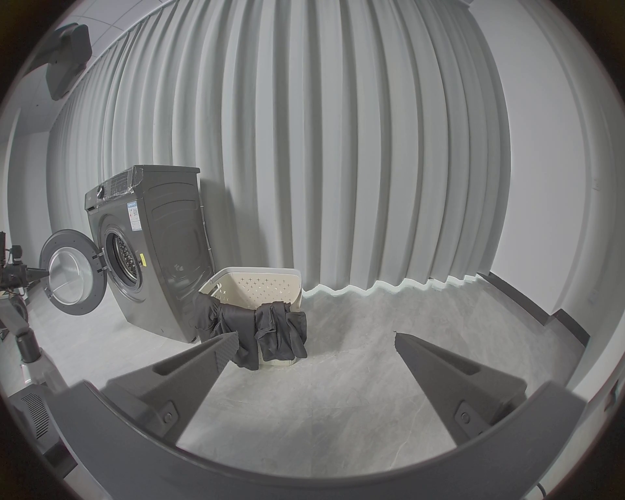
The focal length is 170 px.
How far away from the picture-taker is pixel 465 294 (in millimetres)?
1005

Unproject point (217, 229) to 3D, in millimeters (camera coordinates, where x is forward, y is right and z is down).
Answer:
(1011, -619, -134)

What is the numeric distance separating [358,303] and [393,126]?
1.13 meters

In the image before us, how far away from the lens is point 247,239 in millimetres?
1048

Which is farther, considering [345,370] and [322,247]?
[322,247]

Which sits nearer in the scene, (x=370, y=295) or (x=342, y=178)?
(x=342, y=178)

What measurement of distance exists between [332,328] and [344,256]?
17.89 inches

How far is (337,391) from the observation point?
1.724 ft

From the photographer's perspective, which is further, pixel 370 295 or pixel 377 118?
pixel 370 295

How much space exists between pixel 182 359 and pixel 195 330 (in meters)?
0.95

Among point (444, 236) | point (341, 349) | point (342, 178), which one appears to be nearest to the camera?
point (341, 349)

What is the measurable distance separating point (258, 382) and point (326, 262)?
30.71 inches

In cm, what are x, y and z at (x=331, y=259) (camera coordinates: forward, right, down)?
(108.8, 12.2, 6.2)

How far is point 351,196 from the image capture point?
3.118 feet

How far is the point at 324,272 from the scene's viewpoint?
1143 millimetres

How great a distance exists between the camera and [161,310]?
600 mm

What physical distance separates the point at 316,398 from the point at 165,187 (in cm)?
104.4

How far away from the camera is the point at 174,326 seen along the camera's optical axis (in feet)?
2.08

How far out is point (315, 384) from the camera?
22.06 inches

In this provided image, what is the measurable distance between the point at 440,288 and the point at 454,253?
29.6cm

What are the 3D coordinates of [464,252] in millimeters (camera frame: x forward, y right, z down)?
(1028, 1155, 21)

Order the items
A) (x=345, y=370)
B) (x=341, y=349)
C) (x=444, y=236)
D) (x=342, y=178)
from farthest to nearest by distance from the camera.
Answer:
(x=444, y=236), (x=342, y=178), (x=341, y=349), (x=345, y=370)

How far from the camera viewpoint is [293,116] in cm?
79.7
